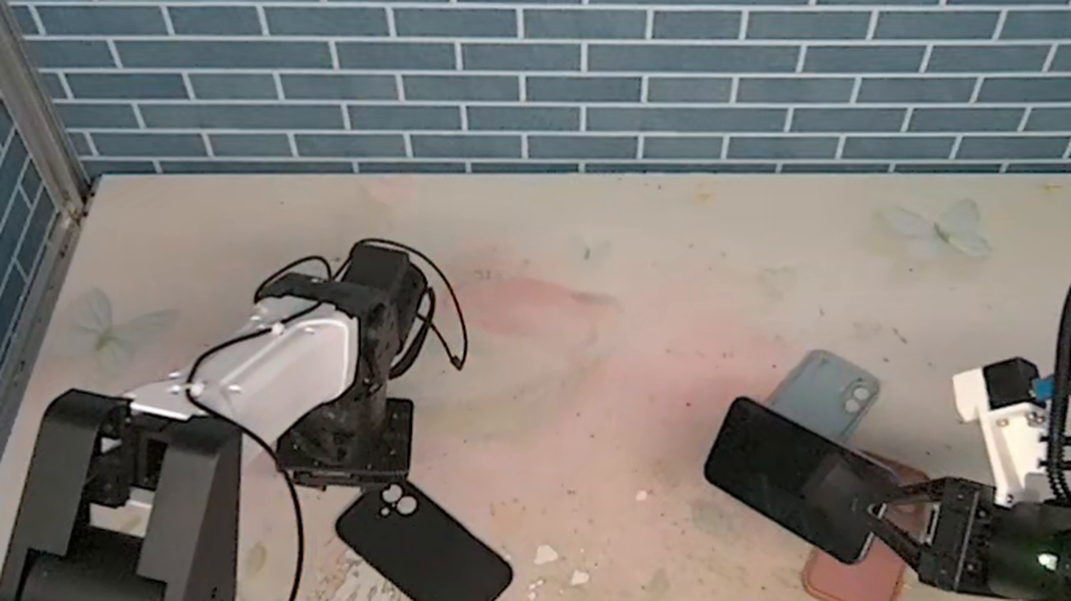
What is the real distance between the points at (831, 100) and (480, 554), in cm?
58.6
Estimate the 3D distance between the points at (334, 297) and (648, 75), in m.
0.544
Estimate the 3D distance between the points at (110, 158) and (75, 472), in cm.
79.8
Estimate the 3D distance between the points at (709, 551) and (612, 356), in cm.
21.9
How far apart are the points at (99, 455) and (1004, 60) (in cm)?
94.3
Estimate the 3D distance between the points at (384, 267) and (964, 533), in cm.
43.1
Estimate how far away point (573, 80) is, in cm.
116.1
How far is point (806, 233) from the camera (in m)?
1.210
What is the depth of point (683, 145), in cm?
123.3
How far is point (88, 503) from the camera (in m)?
0.573
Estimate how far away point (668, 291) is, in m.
1.143
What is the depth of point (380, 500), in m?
0.996
